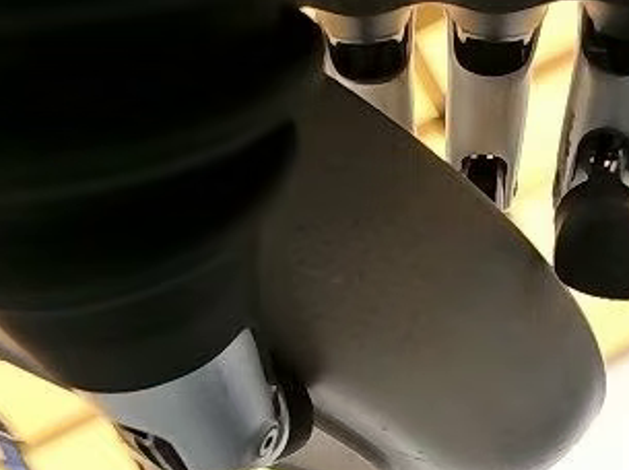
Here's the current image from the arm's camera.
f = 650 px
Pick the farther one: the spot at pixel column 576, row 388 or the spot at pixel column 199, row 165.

the spot at pixel column 576, row 388

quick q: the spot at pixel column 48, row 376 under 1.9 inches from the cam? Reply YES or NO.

NO

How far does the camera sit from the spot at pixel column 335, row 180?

4.0 inches

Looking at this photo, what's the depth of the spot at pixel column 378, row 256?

4.1 inches

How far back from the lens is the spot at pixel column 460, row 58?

6.5 inches

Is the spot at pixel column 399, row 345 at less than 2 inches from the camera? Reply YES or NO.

NO

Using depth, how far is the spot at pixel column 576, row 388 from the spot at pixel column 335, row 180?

2.4 inches

